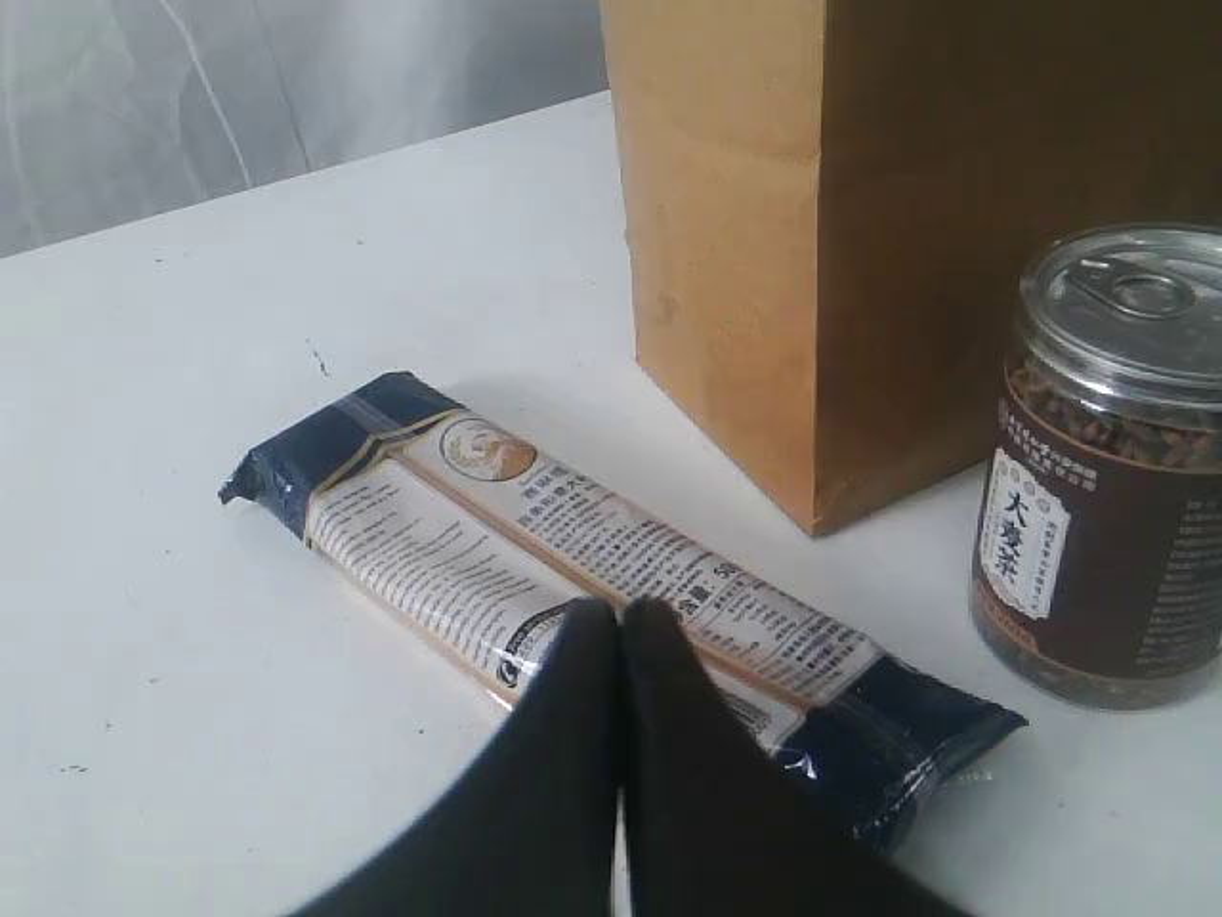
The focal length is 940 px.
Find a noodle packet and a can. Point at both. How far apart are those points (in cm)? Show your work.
Noodle packet: at (592, 564), depth: about 30.9 cm
Can: at (1117, 467), depth: about 22.3 cm
Difference across the image: about 13.0 cm
Depth difference = 30.9 - 22.3 = 8.6 cm
Total distance = sqrt(difference across the image^2 + depth difference^2) = sqrt(13.0^2 + 8.6^2) = 15.6 cm
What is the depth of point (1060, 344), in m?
0.226
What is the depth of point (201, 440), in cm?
43.7
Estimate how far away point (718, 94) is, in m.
0.282
